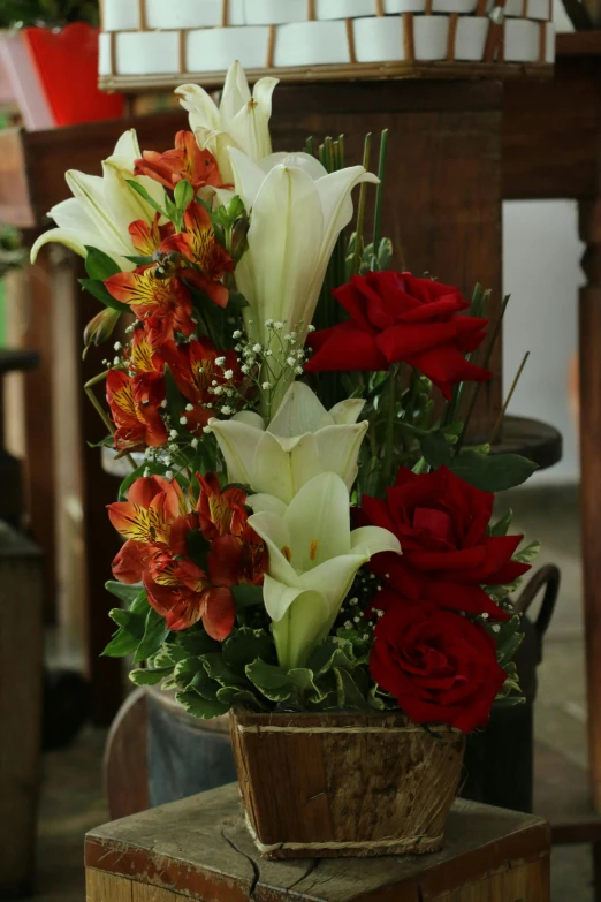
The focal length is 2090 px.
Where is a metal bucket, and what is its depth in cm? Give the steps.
Location: (512, 724)
Edge pixels: (492, 804), (549, 565)
Size in pixels = √((549 - 492)² + (804 - 565)²) = 246 px
Real size ≈ 20.5 cm
Distance = focal length × real size / size in pixels = 2090 × 20.5 / 246 = 174.2 cm
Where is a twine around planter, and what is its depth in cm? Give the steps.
Location: (329, 728)
Edge pixels: (237, 728), (458, 730)
Size in pixels = √((458 - 237)² + (730 - 728)²) = 221 px
Real size ≈ 13.7 cm
Distance = focal length × real size / size in pixels = 2090 × 13.7 / 221 = 129.6 cm
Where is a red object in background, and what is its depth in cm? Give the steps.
Location: (71, 73)
Edge pixels: (44, 28), (96, 119)
Size in pixels = √((96 - 44)² + (119 - 28)²) = 105 px
Real size ≈ 10.3 cm
Distance = focal length × real size / size in pixels = 2090 × 10.3 / 105 = 205.0 cm
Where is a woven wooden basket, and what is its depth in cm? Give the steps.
Location: (344, 782)
Edge pixels: (238, 775), (455, 789)
Size in pixels = √((455 - 238)² + (789 - 775)²) = 217 px
Real size ≈ 13.5 cm
Distance = focal length × real size / size in pixels = 2090 × 13.5 / 217 = 130.0 cm
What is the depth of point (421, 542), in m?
1.261
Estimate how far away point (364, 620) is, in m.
1.319
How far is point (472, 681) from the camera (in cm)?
124.7
